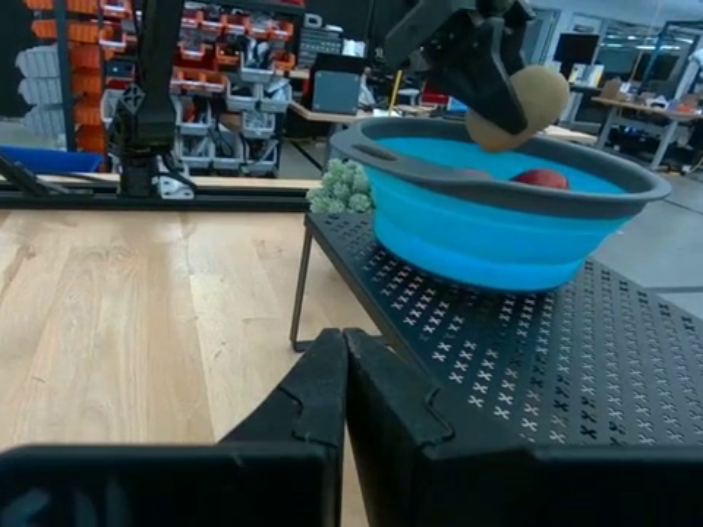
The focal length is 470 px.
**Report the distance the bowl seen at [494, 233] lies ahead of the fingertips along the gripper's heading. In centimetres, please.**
The bowl seen at [494, 233]: 15.3 cm.

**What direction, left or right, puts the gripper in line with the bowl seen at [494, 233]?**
Right, that's it.

